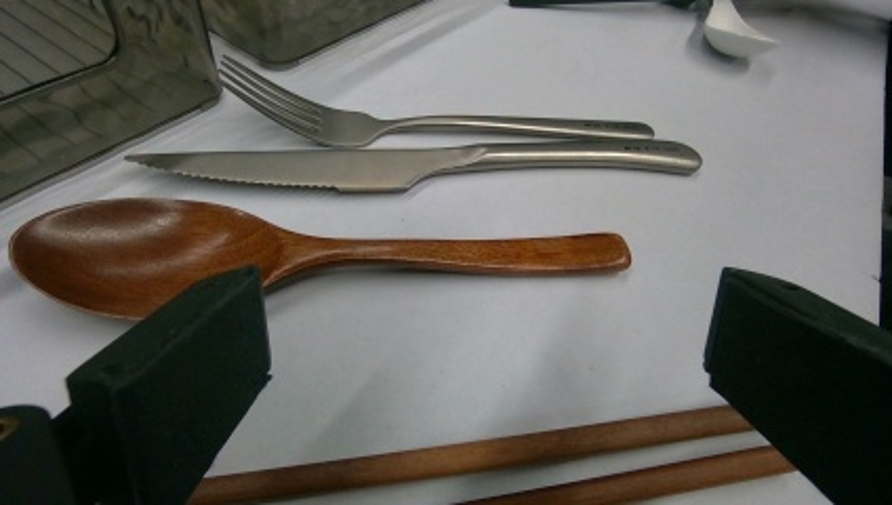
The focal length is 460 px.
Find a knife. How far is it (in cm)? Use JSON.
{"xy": [352, 171], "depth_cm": 17.0}
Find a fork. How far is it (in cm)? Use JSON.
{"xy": [333, 127], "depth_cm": 18.6}
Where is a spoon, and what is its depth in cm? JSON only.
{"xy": [110, 255], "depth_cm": 12.1}
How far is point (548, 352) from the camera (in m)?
0.140
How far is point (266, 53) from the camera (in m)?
0.204
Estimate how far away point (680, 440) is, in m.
0.127
